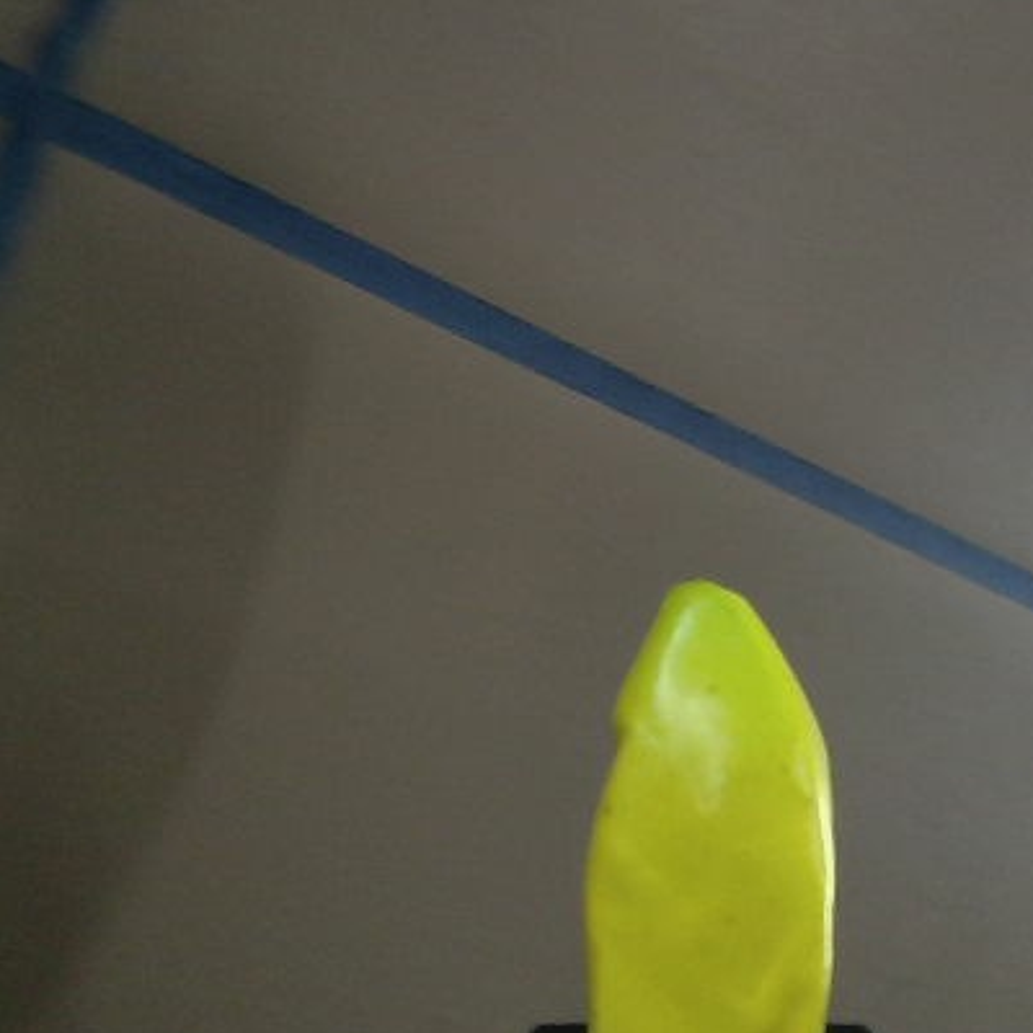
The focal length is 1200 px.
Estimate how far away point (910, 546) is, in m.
0.33
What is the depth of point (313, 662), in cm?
25.0
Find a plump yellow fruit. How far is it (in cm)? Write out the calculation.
Location: (711, 858)
Edge pixels: (597, 823), (830, 823)
Span in pixels = 830 − 597 = 233 px
True span ≈ 2.8 cm
Distance from the camera = focal length × true span / span in pixels = 1200 × 2.8 / 233 = 14.4 cm
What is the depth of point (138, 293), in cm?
23.6
